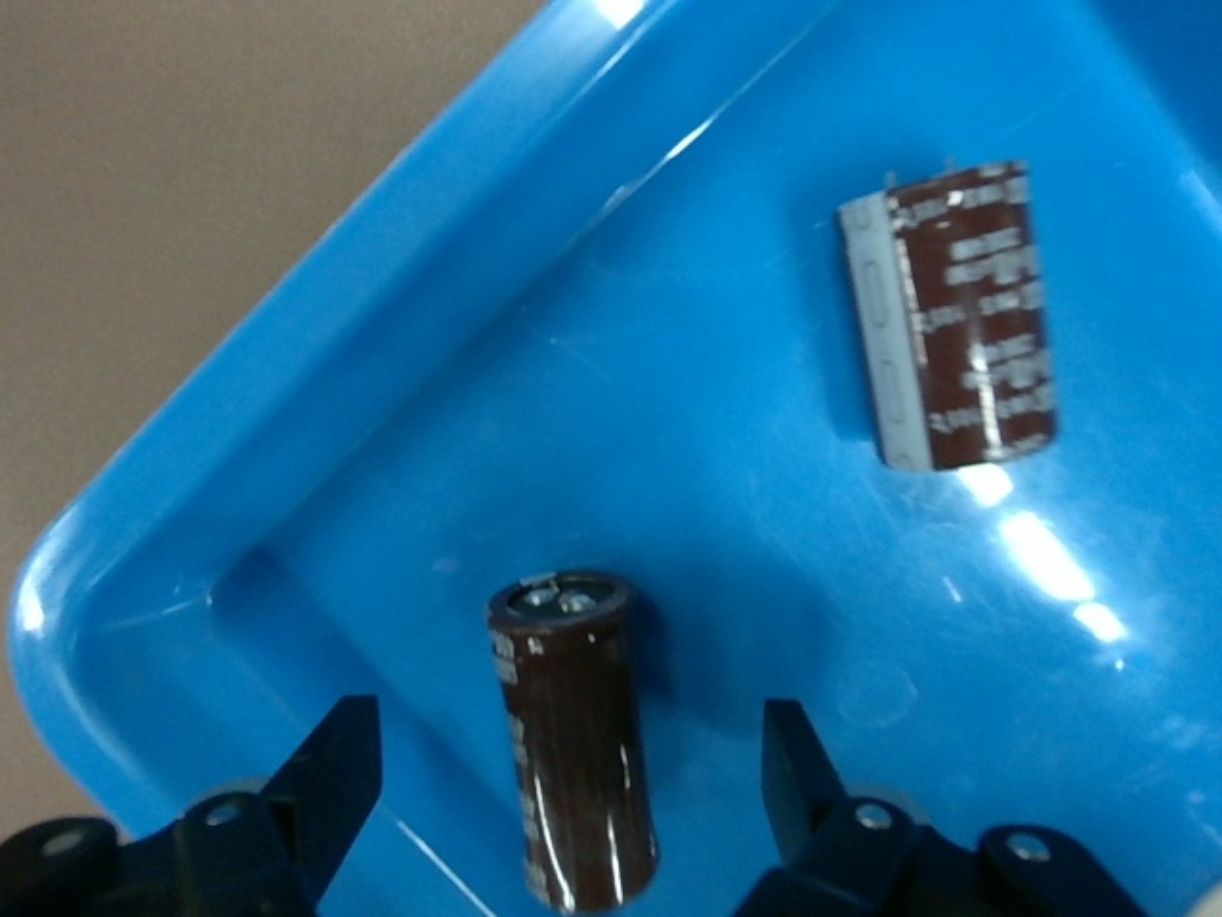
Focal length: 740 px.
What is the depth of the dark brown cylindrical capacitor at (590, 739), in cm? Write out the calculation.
Actual span ~ 2.3 cm
Edge pixels: (514, 746), (638, 736)
Span in the image = sqrt((638 - 514)**2 + (746 - 736)**2) = 124 px
Distance from the camera = focal length * actual span / span in the image = 740 * 2.3 / 124 = 13.7 cm
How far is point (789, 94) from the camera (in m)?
0.133
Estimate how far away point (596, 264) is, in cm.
14.3
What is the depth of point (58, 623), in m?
0.140
